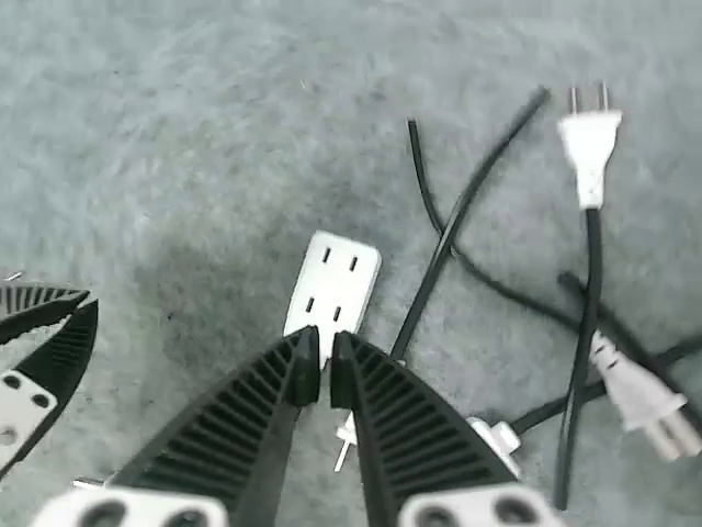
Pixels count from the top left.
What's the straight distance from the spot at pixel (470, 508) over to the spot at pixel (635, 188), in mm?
About 187 millimetres.
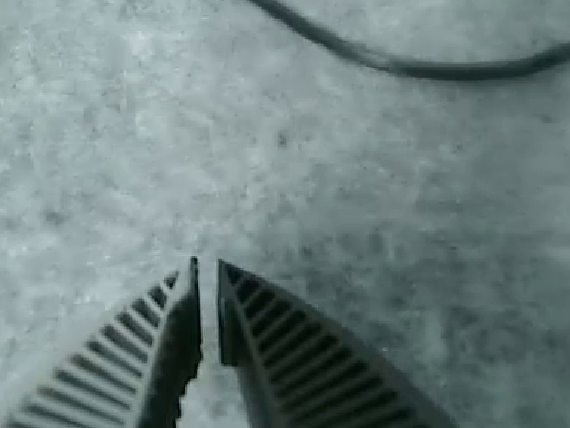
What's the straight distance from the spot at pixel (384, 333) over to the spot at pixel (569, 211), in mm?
About 50 millimetres.
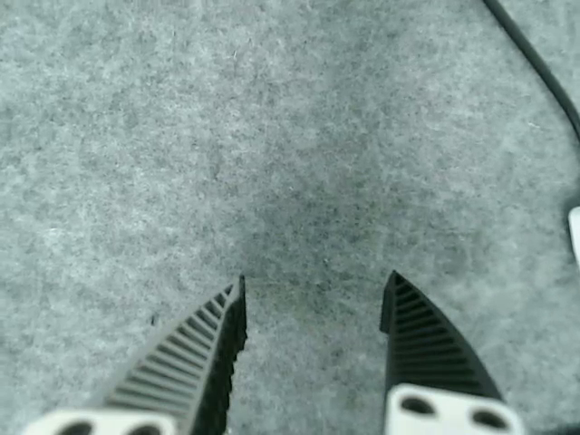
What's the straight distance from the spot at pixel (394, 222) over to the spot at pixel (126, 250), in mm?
About 104 millimetres.
